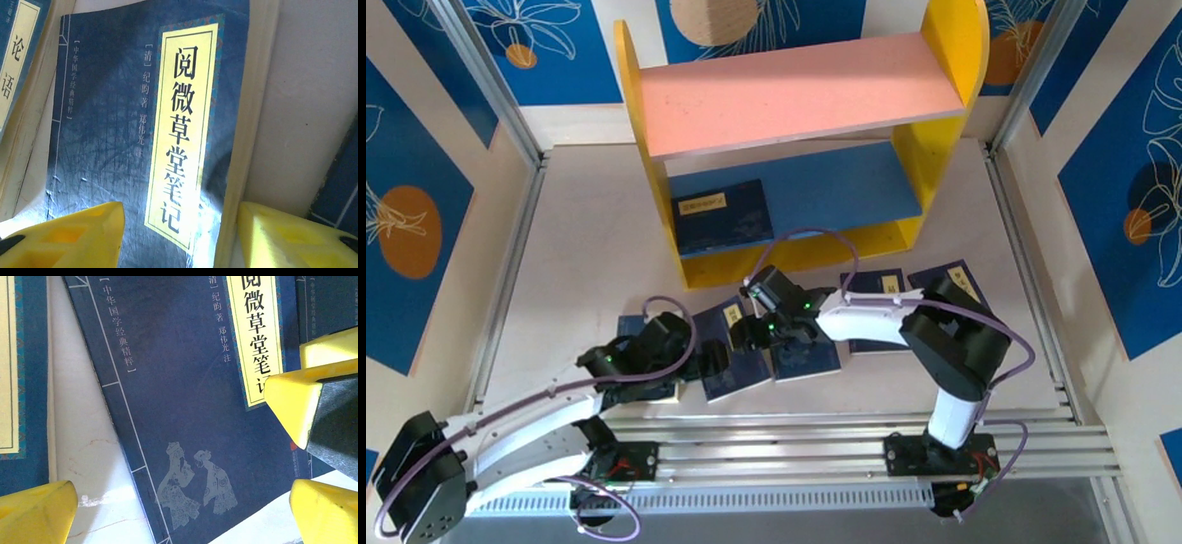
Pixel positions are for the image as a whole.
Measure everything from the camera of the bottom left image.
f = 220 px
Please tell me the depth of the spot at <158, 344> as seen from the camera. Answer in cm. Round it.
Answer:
12 cm
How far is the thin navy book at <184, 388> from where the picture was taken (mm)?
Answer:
130 mm
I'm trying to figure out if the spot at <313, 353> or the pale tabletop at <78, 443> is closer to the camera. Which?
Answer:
the pale tabletop at <78, 443>
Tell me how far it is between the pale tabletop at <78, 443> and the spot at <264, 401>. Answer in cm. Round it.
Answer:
12 cm
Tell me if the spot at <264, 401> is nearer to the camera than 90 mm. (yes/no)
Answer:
no
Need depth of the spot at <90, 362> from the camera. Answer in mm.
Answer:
116 mm
